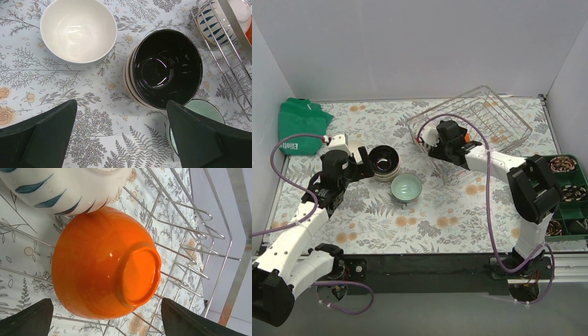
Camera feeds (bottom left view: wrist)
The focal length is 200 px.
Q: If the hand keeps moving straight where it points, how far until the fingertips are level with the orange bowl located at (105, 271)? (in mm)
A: 19 mm
